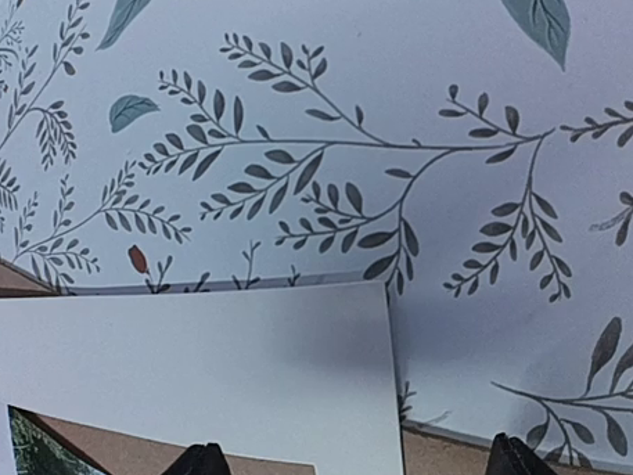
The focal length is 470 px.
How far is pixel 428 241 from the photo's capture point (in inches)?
4.18

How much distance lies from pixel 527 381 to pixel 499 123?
5.9cm

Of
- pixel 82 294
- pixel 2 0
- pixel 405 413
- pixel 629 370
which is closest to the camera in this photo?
pixel 629 370

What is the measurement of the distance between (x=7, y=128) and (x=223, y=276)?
0.14 m

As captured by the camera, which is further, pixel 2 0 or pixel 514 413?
pixel 2 0

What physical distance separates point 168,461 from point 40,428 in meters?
0.08

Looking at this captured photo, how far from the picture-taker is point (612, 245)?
89 millimetres

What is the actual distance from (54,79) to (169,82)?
67 mm

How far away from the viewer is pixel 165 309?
0.14 metres

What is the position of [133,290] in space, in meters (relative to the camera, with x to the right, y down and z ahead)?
(-0.060, 0.017, 0.146)

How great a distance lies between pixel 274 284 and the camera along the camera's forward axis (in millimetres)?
123

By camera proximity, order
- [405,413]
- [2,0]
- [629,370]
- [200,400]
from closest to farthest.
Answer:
[629,370] → [405,413] → [200,400] → [2,0]

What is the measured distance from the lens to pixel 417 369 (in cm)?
10.9

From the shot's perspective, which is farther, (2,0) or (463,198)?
(2,0)

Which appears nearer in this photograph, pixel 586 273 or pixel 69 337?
pixel 586 273

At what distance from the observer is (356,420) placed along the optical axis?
115mm

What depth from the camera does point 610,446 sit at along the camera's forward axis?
90mm

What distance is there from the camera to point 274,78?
120 millimetres

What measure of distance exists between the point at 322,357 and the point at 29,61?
173 millimetres

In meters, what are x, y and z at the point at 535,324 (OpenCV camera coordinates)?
(0.049, 0.020, 0.097)

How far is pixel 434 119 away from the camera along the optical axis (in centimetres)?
10.4

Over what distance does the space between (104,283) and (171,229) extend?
0.04 meters

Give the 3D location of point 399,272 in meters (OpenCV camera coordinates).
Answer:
(0.019, 0.008, 0.109)
